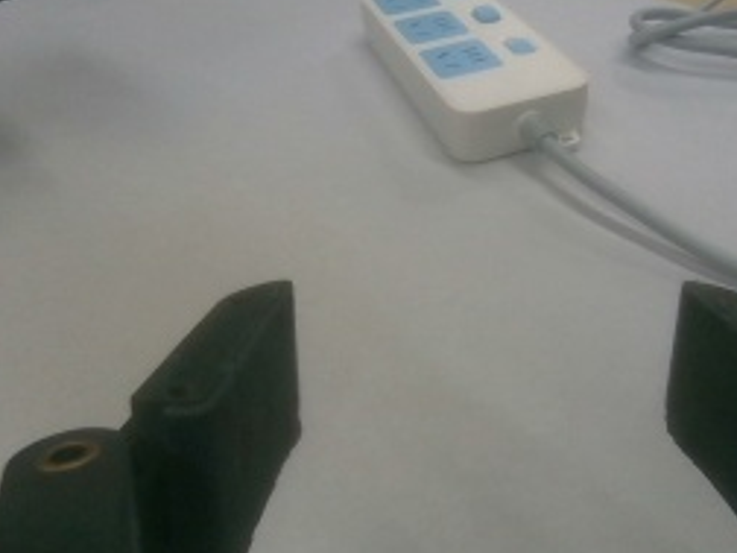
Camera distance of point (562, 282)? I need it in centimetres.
24.0 cm
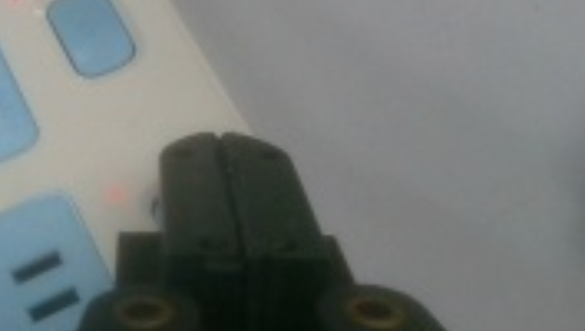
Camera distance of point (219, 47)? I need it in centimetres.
15.9 cm
